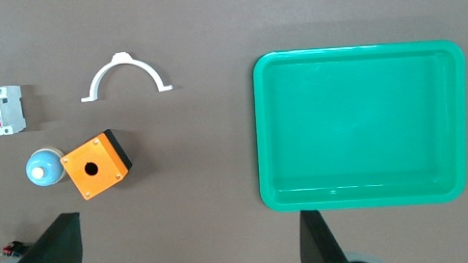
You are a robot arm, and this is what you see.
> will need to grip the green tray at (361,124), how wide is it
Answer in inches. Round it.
13 inches
